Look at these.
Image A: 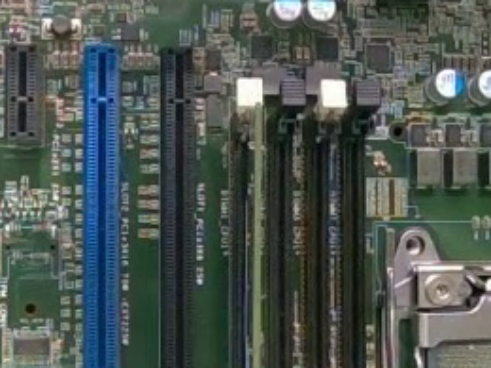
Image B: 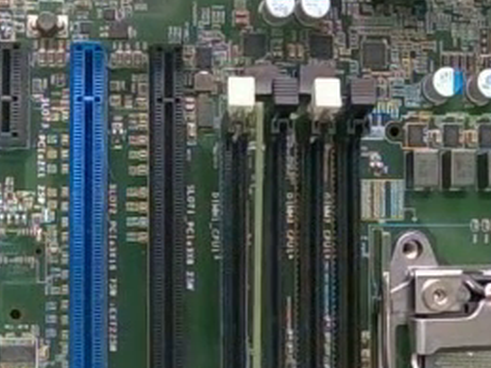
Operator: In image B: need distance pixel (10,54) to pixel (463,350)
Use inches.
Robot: 5.8 in
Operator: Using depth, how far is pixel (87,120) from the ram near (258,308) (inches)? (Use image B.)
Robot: 2.6 in
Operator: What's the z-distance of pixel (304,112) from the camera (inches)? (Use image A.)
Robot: 8.1 in
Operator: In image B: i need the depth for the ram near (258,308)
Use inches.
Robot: 7.7 in
